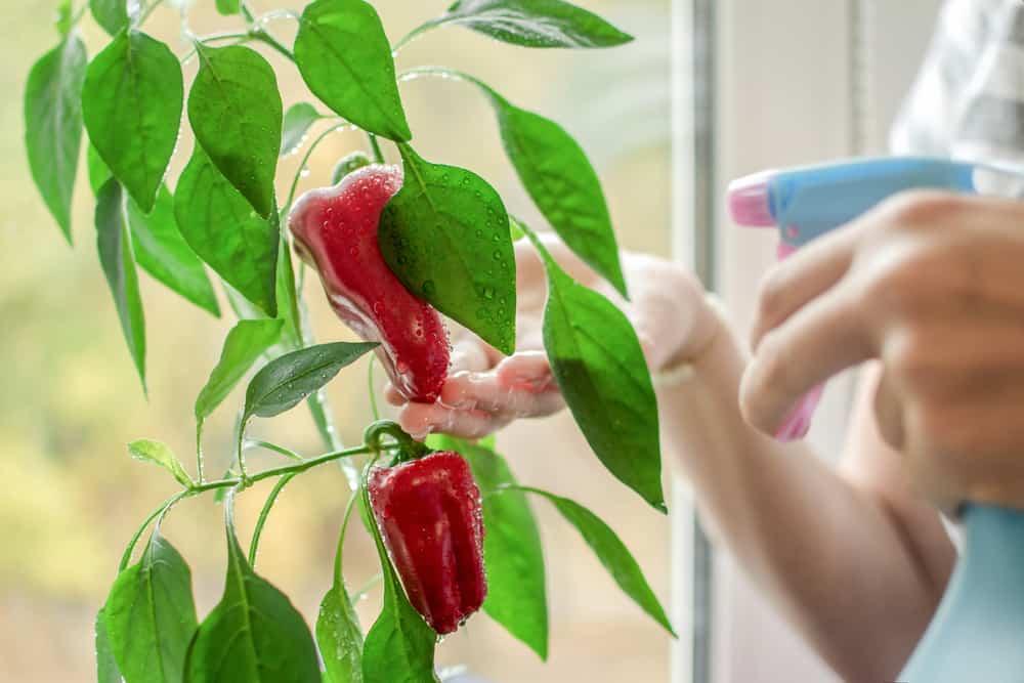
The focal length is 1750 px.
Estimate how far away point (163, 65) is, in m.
0.709
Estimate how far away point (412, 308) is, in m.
0.735
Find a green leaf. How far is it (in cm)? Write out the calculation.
Position in the image: (603, 380)
Edge pixels: (529, 232), (663, 511)
Size in the image = √((663 - 529)² + (511 - 232)²) = 310 px
Physical size ≈ 13.5 cm
Distance = focal length · physical size / size in the image = 1750 · 13.5 / 310 = 76.2 cm
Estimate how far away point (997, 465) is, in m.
0.796
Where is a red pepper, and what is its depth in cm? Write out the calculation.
Position in the image: (371, 278)
Edge pixels: (326, 187), (430, 402)
Size in the image = √((430 - 326)² + (402 - 187)²) = 239 px
Physical size ≈ 10.1 cm
Distance = focal length · physical size / size in the image = 1750 · 10.1 / 239 = 74.0 cm
